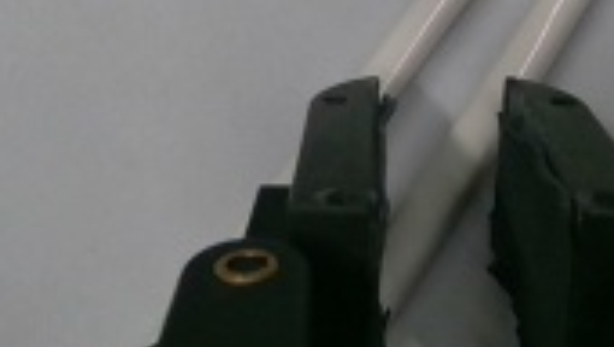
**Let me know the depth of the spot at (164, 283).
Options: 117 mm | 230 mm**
117 mm

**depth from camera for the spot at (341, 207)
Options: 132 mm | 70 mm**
70 mm

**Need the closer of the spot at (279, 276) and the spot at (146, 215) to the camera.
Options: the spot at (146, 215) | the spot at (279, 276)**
the spot at (279, 276)

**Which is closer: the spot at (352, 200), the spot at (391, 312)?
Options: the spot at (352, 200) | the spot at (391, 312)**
the spot at (352, 200)

